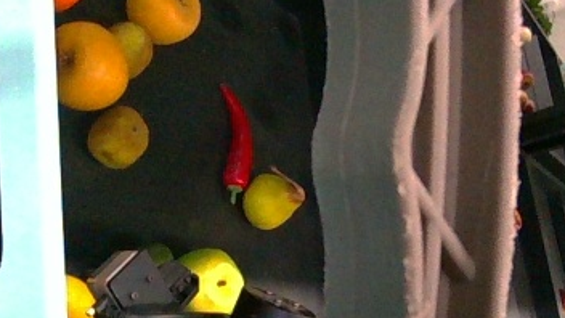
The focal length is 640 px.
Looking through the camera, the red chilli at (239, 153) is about 80.1 cm away.
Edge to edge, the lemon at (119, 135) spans 6.1 cm.
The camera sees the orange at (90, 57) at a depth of 57.4 cm.
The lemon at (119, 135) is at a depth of 61.9 cm.
